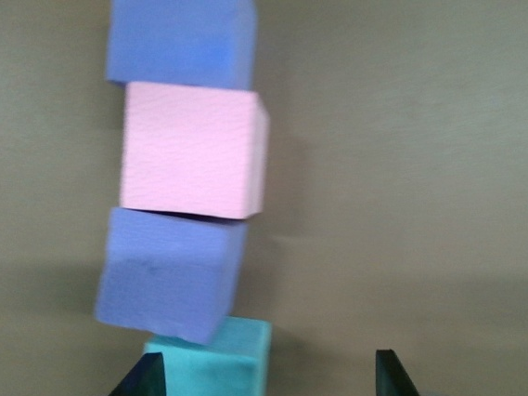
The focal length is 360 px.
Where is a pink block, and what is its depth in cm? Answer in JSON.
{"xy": [195, 139], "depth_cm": 16.4}
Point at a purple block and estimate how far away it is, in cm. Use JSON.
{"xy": [168, 283], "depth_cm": 17.1}
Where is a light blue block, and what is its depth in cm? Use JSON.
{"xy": [215, 381], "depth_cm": 17.6}
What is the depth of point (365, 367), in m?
0.24
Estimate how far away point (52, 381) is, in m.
0.24
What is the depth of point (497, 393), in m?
0.24
